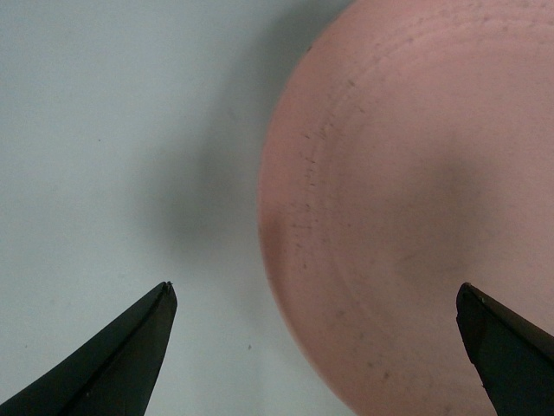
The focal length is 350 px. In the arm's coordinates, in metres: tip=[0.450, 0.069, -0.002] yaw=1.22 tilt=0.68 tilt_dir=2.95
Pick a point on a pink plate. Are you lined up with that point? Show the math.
Pink plate: pixel (407, 173)
Where the gripper would land if lowered vertically: (310, 277)
Error right in the picture ≈ 0.049 m
Error up in the picture ≈ 0.054 m
Picture right, in the arm's axes = (cos(yaw), sin(yaw)) = (cos(1.22), sin(1.22)) = (0.344, 0.939)
Picture up, in the arm's axes = (-sin(yaw), cos(yaw)) = (-0.939, 0.344)
Move = error right × picture right + error up × picture up = 0.049 × (0.344, 0.939) + 0.054 × (-0.939, 0.344) = (-0.034, 0.065) m
Target = tip + move = (0.450, 0.069) + (-0.034, 0.065) = (0.416, 0.134) m
Length of the move = √((-0.034)² + 0.065²) = 0.073 m
Lined up (within 0.02 m)? 0.073 ≥ 0.02, so no
